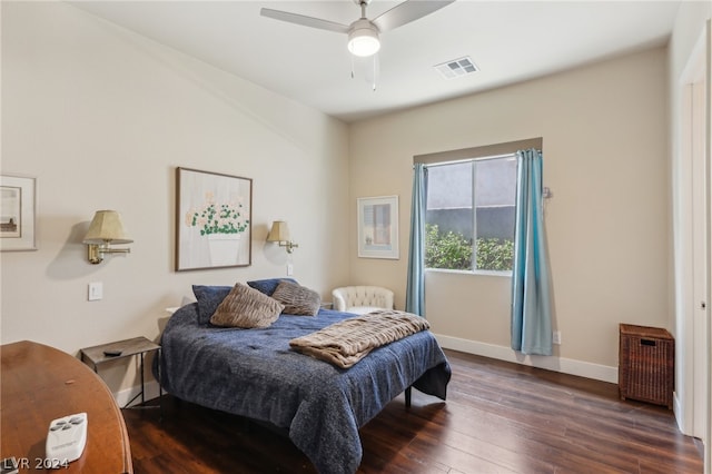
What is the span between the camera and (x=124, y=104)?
9.14 feet

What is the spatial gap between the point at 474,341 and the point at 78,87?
14.4 feet

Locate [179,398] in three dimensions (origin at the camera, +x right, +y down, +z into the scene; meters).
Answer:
(-1.39, 1.27, 2.75)

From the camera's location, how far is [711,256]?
164 centimetres

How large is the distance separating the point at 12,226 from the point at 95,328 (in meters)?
0.88

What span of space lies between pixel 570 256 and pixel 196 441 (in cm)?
362

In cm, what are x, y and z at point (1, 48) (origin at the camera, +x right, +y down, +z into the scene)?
(-225, -120, 221)

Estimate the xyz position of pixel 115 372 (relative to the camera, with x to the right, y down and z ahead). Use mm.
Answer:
(-1884, 1057, 2730)

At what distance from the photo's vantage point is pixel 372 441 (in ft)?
7.70

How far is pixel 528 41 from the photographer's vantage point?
2.95 meters

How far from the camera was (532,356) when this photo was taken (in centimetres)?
369

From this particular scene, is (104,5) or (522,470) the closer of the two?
(522,470)

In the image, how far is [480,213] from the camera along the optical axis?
4.14m

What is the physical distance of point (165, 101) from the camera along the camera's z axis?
304cm

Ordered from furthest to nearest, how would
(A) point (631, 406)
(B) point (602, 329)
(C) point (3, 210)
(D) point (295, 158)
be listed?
(D) point (295, 158)
(B) point (602, 329)
(A) point (631, 406)
(C) point (3, 210)

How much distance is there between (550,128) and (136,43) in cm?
390

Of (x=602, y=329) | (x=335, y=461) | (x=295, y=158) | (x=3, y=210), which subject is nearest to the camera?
(x=335, y=461)

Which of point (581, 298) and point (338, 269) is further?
point (338, 269)

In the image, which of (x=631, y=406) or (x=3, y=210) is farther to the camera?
(x=631, y=406)

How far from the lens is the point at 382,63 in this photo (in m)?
3.32

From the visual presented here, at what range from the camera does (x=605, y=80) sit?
3.31m

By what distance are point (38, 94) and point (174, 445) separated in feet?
8.30

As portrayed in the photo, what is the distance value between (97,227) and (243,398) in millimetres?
1578
